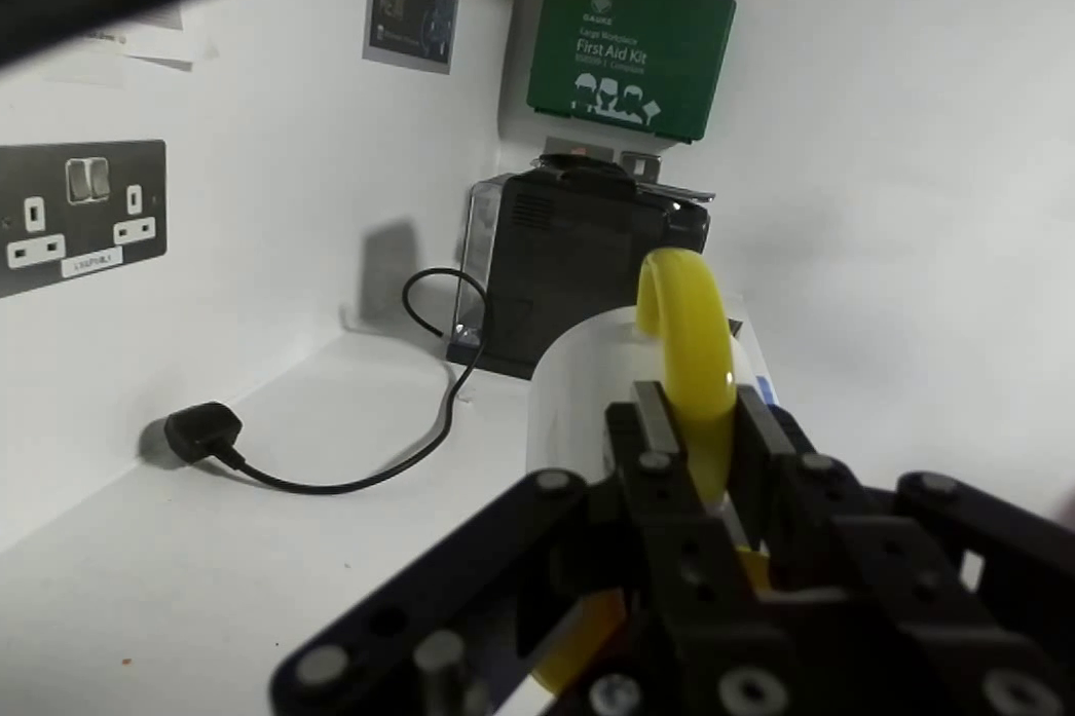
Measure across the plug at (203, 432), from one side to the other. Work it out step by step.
Physical size ~ 4.2 cm
Edge pixels: (197, 404), (209, 455)
Size in pixels = sqrt((209 - 197)**2 + (455 - 404)**2) = 52 px
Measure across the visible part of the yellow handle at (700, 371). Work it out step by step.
Physical size ~ 1.6 cm
Edge pixels: (663, 383), (732, 361)
Size in pixels = sqrt((732 - 663)**2 + (383 - 361)**2) = 72 px
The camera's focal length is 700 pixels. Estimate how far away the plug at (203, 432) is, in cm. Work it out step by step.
Depth = focal length * physical size / size in pixels = 700 * 4.2 / 52 = 56.5 cm
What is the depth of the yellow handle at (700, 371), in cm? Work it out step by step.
Depth = focal length * physical size / size in pixels = 700 * 1.6 / 72 = 15.6 cm
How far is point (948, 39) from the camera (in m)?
1.26
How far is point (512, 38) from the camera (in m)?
1.38
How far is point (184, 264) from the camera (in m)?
0.56
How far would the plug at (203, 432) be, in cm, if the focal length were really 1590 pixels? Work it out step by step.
Depth = focal length * physical size / size in pixels = 1590 * 4.2 / 52 = 128.4 cm
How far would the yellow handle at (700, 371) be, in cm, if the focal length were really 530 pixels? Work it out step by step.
Depth = focal length * physical size / size in pixels = 530 * 1.6 / 72 = 11.8 cm
